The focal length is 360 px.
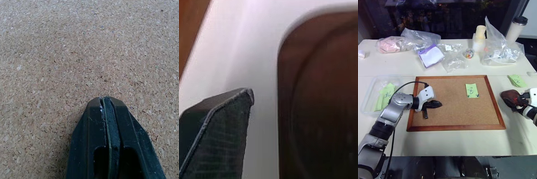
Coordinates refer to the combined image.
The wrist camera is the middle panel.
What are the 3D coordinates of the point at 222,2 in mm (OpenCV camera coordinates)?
(-21, -42, 174)

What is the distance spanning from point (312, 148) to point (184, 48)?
0.07 m

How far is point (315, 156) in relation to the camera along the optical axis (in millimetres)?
115

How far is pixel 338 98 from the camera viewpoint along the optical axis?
0.12 metres

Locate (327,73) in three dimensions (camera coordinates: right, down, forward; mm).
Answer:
(22, -6, 128)

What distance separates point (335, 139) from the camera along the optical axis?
0.12 m

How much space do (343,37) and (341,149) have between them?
1.74 inches

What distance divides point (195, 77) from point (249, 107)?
2.29 inches

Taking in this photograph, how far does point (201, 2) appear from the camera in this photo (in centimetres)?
16.4

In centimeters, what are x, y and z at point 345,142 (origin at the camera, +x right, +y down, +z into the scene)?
(2.6, 1.7, 11.6)

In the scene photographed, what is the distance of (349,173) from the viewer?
0.363ft

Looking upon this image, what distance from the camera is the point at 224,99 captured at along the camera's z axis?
0.290 ft

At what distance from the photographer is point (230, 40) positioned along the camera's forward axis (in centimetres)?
16.1

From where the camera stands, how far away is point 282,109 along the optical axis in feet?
0.43

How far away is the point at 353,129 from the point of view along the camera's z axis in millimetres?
117
